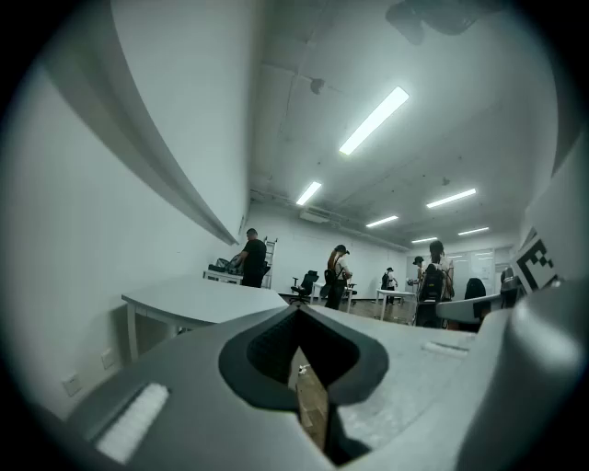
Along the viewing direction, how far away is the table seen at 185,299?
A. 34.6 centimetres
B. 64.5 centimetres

B

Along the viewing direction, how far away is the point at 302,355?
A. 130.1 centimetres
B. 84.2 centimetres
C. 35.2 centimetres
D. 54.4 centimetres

A

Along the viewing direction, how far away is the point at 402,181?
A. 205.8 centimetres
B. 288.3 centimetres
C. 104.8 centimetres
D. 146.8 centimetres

B

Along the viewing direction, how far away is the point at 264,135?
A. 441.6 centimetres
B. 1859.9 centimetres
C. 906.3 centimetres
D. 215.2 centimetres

D

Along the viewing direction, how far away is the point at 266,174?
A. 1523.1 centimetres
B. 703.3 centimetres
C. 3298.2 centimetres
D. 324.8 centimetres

D

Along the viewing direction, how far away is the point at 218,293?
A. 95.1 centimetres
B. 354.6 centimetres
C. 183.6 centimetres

A

